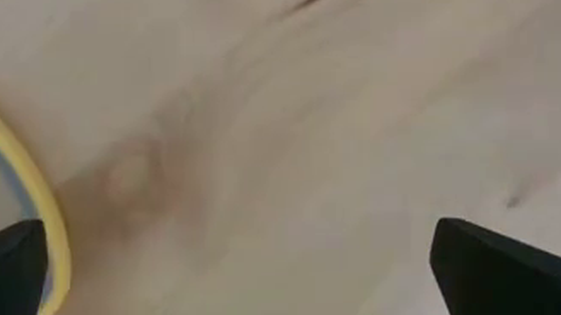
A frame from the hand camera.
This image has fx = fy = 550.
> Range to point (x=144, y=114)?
approx. 14.7 cm
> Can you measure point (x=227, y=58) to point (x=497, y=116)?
approx. 8.5 cm
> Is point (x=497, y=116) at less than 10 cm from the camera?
no
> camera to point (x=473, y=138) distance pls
approx. 17.8 cm
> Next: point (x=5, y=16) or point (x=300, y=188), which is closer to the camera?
point (x=5, y=16)
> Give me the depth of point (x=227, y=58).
approx. 15.1 cm
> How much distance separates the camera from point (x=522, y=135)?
approx. 18.3 cm
